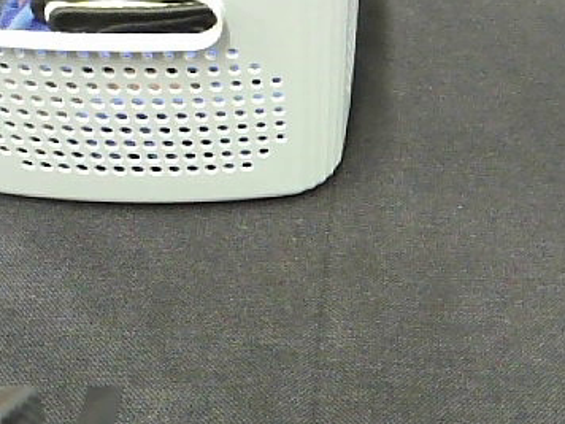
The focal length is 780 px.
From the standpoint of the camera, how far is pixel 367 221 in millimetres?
454

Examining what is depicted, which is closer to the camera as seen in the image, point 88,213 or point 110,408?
point 110,408

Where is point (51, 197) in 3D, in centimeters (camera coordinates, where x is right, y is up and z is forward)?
(-13.7, 0.8, 48.8)

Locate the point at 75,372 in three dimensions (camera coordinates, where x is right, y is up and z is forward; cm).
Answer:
(-10.5, -8.2, 41.4)

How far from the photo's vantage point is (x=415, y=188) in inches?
18.31

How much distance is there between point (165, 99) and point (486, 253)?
19.1 cm

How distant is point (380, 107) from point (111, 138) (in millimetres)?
176

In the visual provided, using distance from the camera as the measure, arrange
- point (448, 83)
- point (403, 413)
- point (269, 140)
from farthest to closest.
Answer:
1. point (448, 83)
2. point (269, 140)
3. point (403, 413)

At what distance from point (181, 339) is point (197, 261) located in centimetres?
5.1

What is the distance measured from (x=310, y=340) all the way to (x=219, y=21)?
16.4cm

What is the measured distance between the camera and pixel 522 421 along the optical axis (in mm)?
359

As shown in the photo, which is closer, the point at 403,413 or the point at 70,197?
the point at 403,413

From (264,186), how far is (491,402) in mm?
179

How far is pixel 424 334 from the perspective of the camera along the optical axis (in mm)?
398

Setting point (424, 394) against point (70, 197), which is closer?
point (424, 394)

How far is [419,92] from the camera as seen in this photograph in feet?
1.70

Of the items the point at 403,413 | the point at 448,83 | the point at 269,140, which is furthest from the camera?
the point at 448,83

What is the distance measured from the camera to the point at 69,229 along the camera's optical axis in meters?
0.48

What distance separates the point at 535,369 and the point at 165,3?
9.97 inches

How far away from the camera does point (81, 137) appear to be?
43.9 cm

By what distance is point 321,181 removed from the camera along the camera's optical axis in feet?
1.55

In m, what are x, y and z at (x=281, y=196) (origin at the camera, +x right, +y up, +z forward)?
(0.000, 0.009, 0.473)

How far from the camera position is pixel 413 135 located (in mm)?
494
